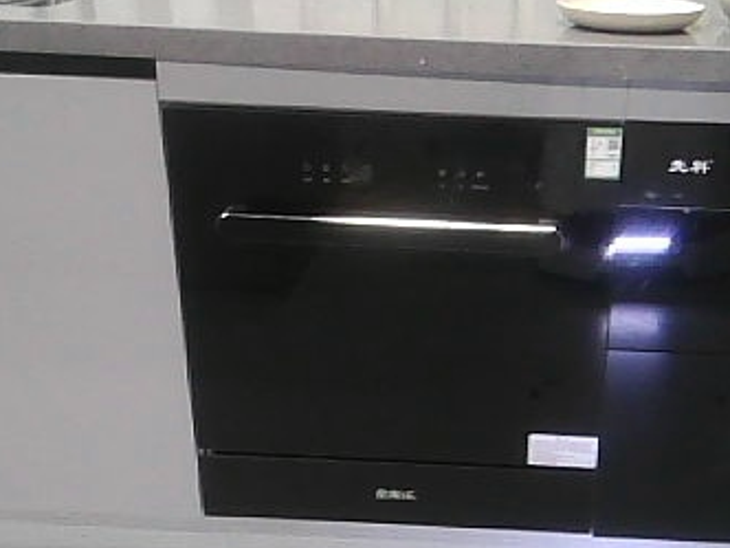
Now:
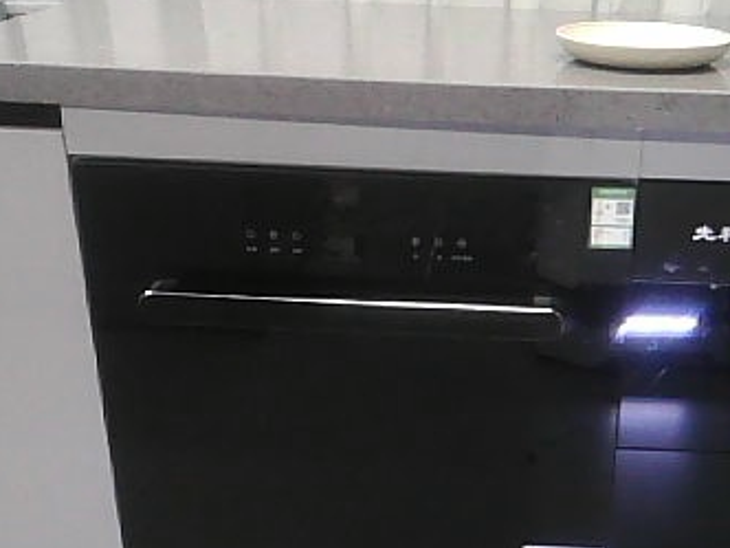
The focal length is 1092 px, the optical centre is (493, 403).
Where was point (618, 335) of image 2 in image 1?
[608, 253]
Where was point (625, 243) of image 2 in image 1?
[614, 174]
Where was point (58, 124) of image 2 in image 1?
[153, 75]
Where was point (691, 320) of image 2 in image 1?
[667, 239]
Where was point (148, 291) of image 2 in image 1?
[223, 214]
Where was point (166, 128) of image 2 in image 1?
[240, 78]
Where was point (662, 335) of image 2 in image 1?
[644, 252]
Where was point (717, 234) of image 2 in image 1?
[689, 167]
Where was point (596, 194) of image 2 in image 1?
[590, 133]
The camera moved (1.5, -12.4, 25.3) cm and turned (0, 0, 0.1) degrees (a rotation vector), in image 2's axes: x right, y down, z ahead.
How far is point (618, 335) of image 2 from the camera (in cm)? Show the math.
In image 1: (608, 253)
Lens distortion: small
With the camera's turn undone = (608, 253) rotated by (0, 0, -0.1) degrees = (608, 253)
Shift in y = 253 - 335 = -82 px
Pixels from centre = 253 - 403 = -150 px
Depth = (focal length · move down - pixels from centre · move ahead) / shift = (1092 · (-12.4) - (-150) · 25.3) / (-82) = (-13540.8 - (-3795)) / (-82) = -9745.8 / (-82) = 118.9 cm
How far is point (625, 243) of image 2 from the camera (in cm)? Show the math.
In image 1: (614, 174)
Lens distortion: small
With the camera's turn undone = (614, 174) rotated by (0, 0, -0.1) degrees = (614, 174)
Shift in y = 174 - 243 = -69 px
Pixels from centre = 174 - 403 = -229 px
Depth = (focal length · move down - pixels from centre · move ahead) / shift = (1092 · (-12.4) - (-229) · 25.3) / (-69) = (-13540.8 - (-5793.7)) / (-69) = -7747.1 / (-69) = 112.3 cm
